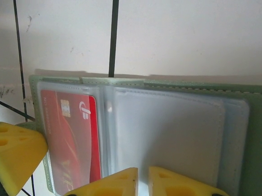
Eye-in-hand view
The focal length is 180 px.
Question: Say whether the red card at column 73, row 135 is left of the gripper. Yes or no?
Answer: yes

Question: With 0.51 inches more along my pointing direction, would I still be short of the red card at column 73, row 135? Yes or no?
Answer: yes

